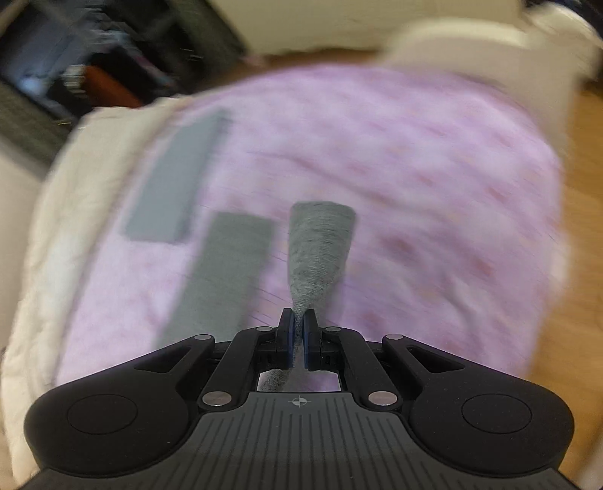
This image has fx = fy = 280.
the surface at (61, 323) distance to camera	58 cm.
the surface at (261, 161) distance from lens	40 cm.
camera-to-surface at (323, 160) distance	34 cm.
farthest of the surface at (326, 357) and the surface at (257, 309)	The surface at (257, 309).
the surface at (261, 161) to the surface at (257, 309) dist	22 cm.
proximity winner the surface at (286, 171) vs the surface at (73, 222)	The surface at (286, 171).
